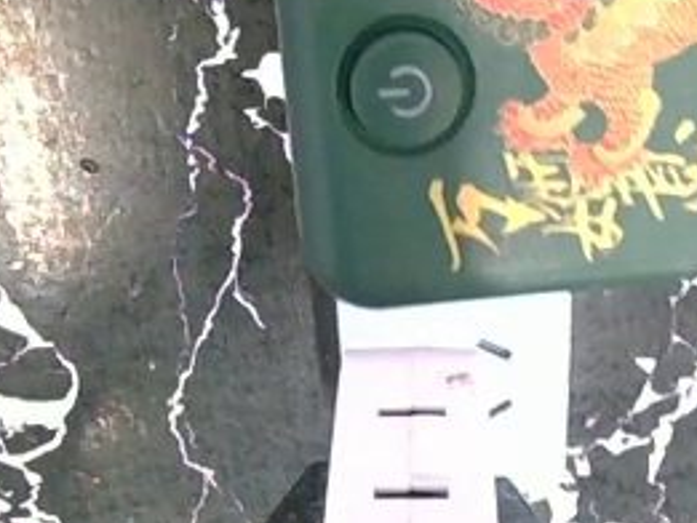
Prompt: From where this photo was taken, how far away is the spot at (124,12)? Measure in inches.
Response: Maybe 7.8 in.

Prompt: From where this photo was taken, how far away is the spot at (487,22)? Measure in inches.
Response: Maybe 4.5 in.

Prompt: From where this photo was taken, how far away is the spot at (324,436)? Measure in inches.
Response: Maybe 9.2 in.

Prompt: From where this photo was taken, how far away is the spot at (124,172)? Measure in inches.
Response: Maybe 8.2 in.

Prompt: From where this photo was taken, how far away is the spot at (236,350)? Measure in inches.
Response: Maybe 8.8 in.

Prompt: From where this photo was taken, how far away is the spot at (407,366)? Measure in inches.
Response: Maybe 4.5 in.

